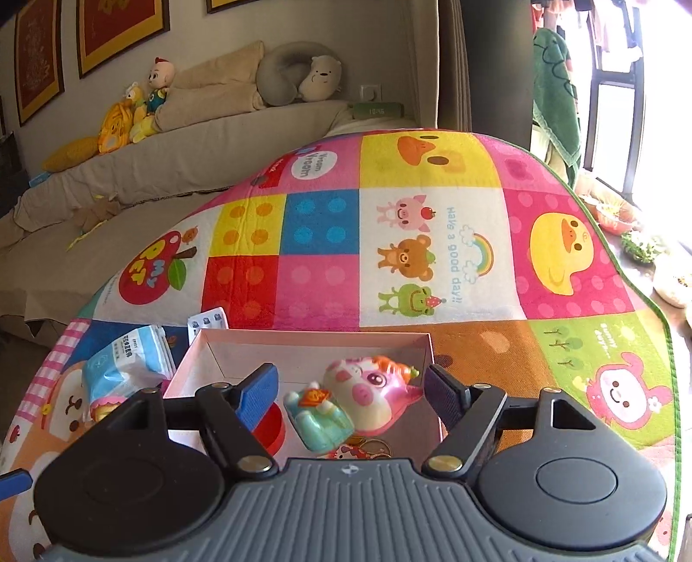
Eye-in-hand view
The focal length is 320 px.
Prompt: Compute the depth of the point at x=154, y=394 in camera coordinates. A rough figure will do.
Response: 8 cm

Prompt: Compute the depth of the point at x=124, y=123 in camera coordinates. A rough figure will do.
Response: 112 cm

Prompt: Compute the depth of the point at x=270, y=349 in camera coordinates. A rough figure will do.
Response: 27 cm

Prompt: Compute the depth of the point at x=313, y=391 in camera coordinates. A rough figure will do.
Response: 13 cm

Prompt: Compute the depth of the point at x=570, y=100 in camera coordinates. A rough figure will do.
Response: 89 cm

